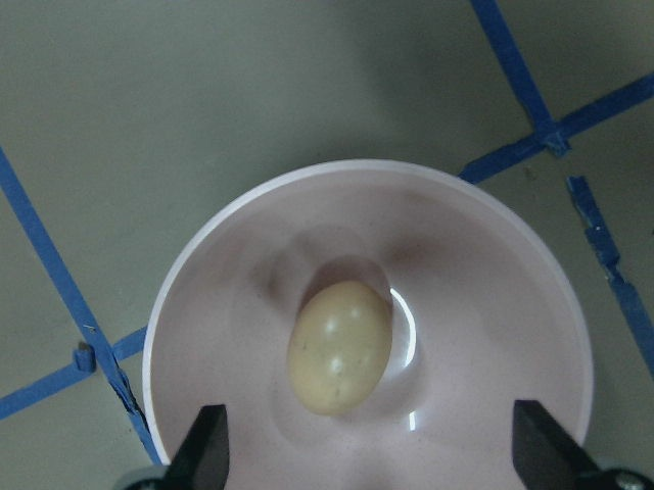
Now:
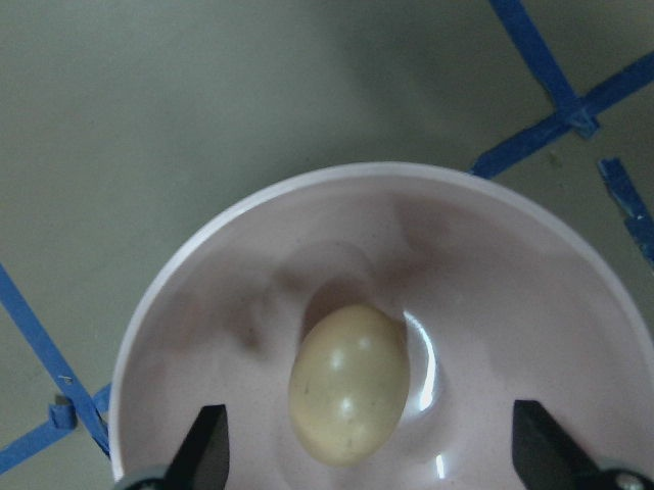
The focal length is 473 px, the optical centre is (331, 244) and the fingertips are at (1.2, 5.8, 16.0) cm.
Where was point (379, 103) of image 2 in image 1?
[387, 110]
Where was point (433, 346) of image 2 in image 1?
[414, 322]
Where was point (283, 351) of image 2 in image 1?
[285, 316]
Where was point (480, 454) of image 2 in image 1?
[446, 418]
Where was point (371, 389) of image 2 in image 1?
[358, 349]
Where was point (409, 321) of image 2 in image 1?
[395, 298]
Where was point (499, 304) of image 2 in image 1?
[471, 289]
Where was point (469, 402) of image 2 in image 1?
[440, 374]
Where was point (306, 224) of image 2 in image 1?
[316, 206]
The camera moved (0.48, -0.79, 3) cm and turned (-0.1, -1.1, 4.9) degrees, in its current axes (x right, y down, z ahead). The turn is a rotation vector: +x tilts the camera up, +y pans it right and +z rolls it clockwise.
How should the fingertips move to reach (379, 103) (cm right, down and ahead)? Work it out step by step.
In image 1: (387, 110)
Lens distortion: small
With the camera's turn undone = (387, 110) rotated by (0.1, 1.1, -4.9) degrees = (385, 104)
Disparity in x = 385 - 379 = 6 px, too small to triangulate
Estimated depth ≈ 18.5 cm
Right of the camera = (x - centre x) × depth / focal length = (379 - 331) × 18.5 / 473 = 1.9 cm
Down from the camera = (y - centre y) × depth / focal length = (103 - 244) × 18.5 / 473 = -5.5 cm
From the fingertips = (right, down, depth) - fingertips = (1.9, -5.5, 18.5) - (1.2, 5.8, 16.0) = (0.7, -11.3, 2.5) cm
Between the fingers? no
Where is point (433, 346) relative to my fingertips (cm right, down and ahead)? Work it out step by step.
In image 1: (414, 322)
Lens distortion: small
With the camera's turn undone = (414, 322) rotated by (0.1, 1.1, -4.9) degrees = (430, 314)
Disparity in y = 314 - 346 = -32 px
Pixels from centre = 314 - 244 = 70 px
Depth = (focal length × move down - pixels from centre × move ahead) / disparity = (473 × (-0.79) - 70 × 3) / (-32) = (-373.67 - 210) / (-32) = -583.67 / (-32) = 18.2 cm
Right of the camera = (x - centre x) × depth / focal length = (433 - 331) × 18.2 / 473 = 3.9 cm
Down from the camera = (y - centre y) × depth / focal length = (346 - 244) × 18.2 / 473 = 3.9 cm
From the fingertips = (right, down, depth) - fingertips = (3.9, 3.9, 18.2) - (1.2, 5.8, 16.0) = (2.7, -1.9, 2.2) cm
Between the fingers? no
